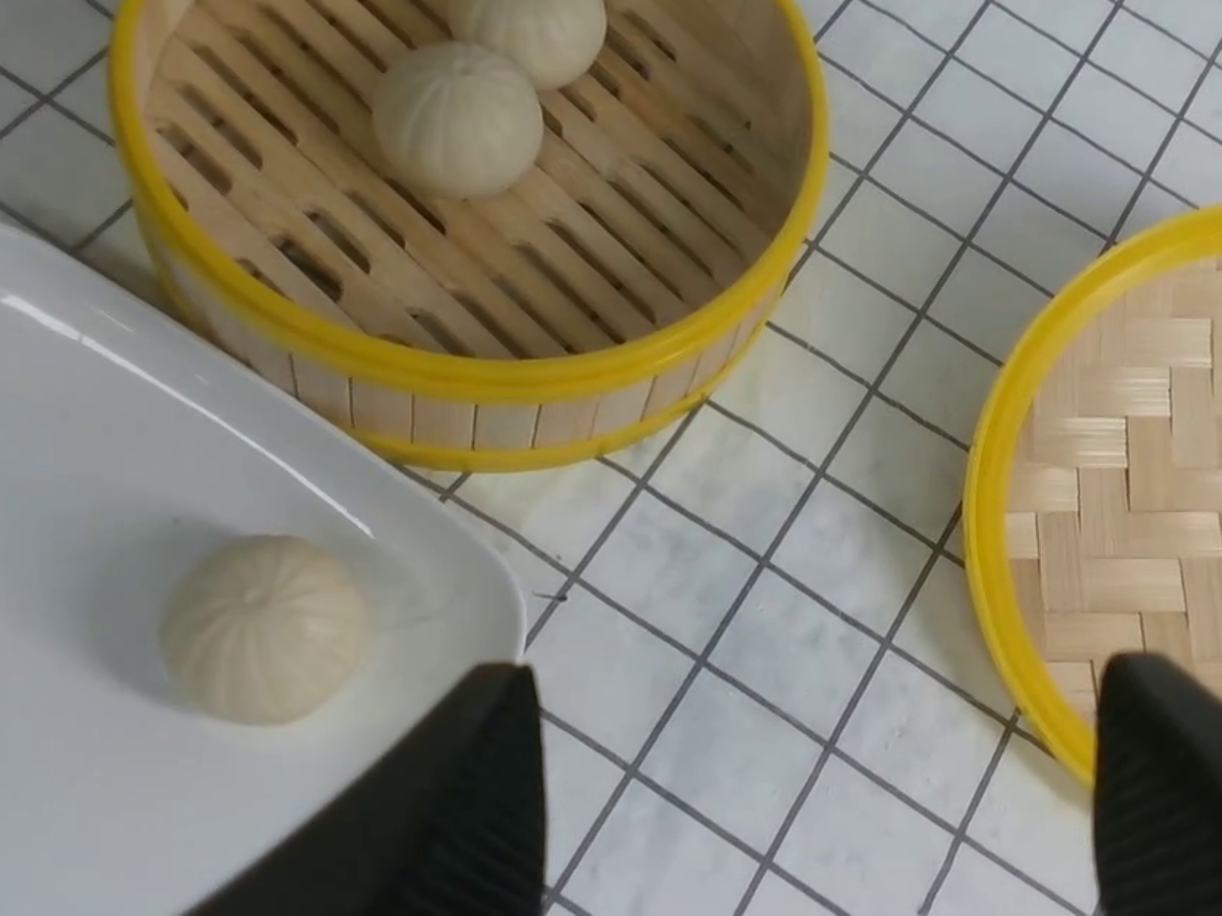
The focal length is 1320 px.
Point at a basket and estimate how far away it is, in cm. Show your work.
Position in the image: (502, 328)
Endpoints: (126, 166), (823, 166)
Span in pixels = 823 - 126 = 697 px
Real span ≈ 20.7 cm
Distance from the camera = focal length × real span / span in pixels = 1320 × 20.7 / 697 = 39.2 cm
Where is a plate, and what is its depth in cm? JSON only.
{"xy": [47, 449], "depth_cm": 39.3}
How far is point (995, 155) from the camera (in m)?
0.530
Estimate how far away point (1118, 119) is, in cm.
55.2
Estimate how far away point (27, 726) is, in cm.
36.2
